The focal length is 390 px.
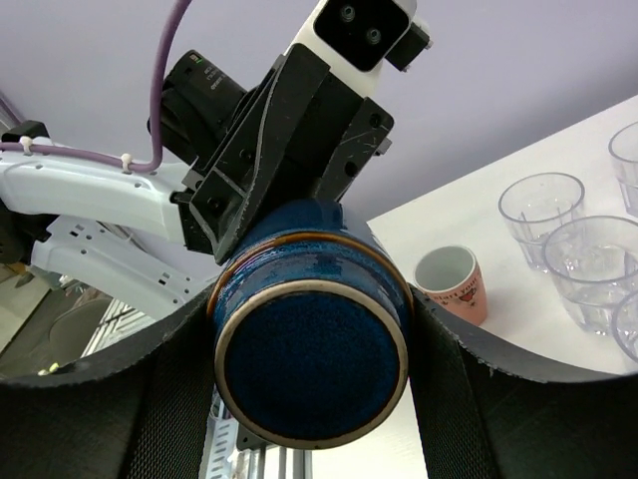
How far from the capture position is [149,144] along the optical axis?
0.712 m

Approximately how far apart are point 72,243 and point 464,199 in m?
0.542

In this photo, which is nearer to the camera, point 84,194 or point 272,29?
point 84,194

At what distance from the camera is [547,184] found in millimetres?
442

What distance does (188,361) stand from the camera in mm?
106

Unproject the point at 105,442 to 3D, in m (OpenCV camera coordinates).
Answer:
(-0.036, 0.034, 0.065)

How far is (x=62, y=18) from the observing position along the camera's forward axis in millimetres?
602

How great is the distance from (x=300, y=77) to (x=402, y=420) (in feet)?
1.192

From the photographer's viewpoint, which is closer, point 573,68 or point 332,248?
point 332,248

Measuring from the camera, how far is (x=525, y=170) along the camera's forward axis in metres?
0.599

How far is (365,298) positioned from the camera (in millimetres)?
95

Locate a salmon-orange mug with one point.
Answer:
(451,284)

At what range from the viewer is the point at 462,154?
70.9cm

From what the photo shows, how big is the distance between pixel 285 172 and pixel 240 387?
116 mm

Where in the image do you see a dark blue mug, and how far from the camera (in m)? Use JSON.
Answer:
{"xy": [309, 299], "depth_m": 0.095}

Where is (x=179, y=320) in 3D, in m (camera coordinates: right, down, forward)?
(-0.038, 0.022, 0.108)

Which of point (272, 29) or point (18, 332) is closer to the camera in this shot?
point (272, 29)

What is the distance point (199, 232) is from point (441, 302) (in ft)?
0.825

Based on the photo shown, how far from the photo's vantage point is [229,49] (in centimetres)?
61.1
